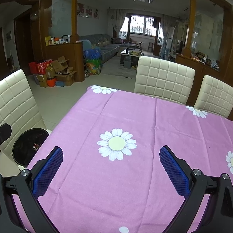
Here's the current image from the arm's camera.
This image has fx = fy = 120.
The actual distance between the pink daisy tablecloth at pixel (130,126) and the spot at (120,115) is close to 7.8 centimeters.
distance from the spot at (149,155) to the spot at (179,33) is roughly 501.7 centimeters
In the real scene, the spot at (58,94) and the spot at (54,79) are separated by 44.2 centimeters, point to point.
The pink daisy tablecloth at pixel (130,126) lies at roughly 47.8 centimeters from the camera.
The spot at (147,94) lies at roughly 78.1 centimeters from the camera.
